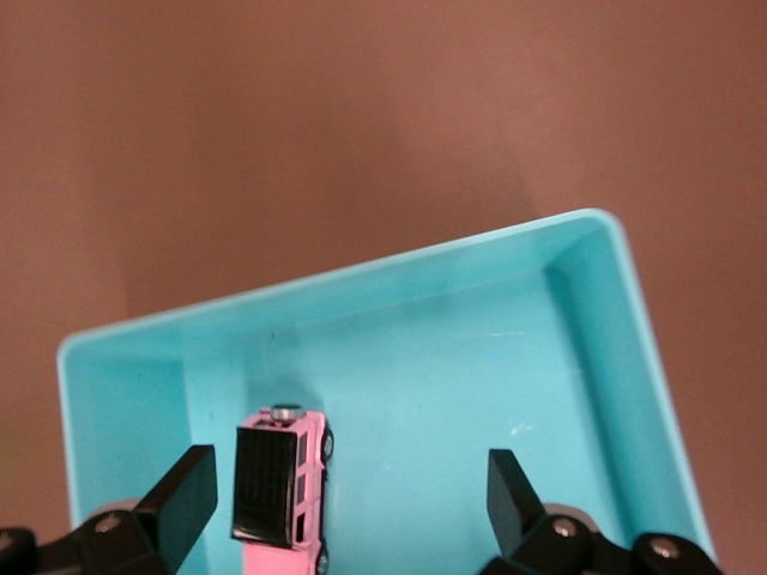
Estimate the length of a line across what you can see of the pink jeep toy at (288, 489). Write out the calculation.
Actual span ≈ 5.8 cm
Opposite edges: (236, 488), (323, 491)
Span in pixels = √((323 − 236)² + (491 − 488)²) = 87 px
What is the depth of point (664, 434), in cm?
21.0
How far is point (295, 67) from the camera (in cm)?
37.4
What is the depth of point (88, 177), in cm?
41.0
